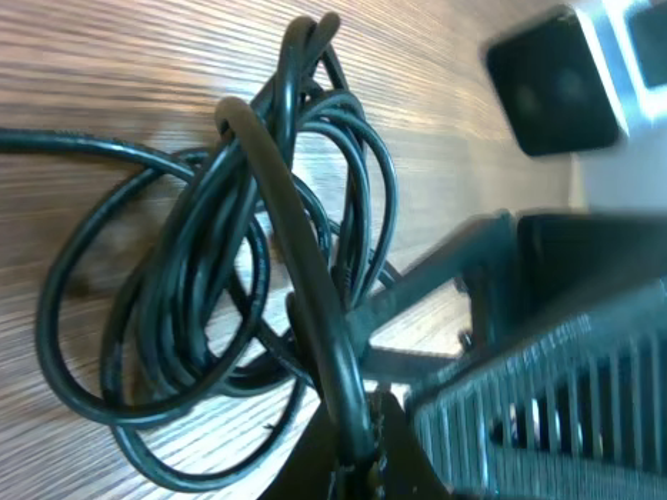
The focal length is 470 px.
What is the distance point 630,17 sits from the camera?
109mm

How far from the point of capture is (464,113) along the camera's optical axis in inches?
15.50

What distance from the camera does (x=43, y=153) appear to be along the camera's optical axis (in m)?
0.141

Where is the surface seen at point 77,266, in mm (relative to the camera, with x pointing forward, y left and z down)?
(151, 80, 5)

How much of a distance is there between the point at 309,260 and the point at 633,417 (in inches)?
2.79

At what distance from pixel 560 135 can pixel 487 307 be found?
61mm

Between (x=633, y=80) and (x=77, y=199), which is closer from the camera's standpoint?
(x=633, y=80)

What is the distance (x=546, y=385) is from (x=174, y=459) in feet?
0.511

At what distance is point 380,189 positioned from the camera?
292mm

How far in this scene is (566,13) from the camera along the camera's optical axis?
0.389 ft

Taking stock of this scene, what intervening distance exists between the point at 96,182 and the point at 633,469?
164 mm

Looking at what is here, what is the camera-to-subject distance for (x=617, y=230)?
0.119 metres

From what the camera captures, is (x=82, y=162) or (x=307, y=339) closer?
(x=307, y=339)

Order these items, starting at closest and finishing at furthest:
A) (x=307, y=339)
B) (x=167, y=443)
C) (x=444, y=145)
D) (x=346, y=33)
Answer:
(x=307, y=339)
(x=167, y=443)
(x=346, y=33)
(x=444, y=145)

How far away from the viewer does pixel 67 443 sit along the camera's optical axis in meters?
0.153

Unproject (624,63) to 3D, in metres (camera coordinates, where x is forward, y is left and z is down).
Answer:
(0.113, -0.075, -0.048)

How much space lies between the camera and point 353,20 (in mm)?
255

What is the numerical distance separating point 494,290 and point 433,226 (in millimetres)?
209

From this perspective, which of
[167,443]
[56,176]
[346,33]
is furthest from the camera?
[346,33]

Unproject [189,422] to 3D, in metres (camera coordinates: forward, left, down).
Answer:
(0.191, 0.058, 0.070)

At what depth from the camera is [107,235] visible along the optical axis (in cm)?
15.8

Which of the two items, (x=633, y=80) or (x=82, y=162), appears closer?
(x=633, y=80)

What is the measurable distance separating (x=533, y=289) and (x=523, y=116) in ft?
0.193
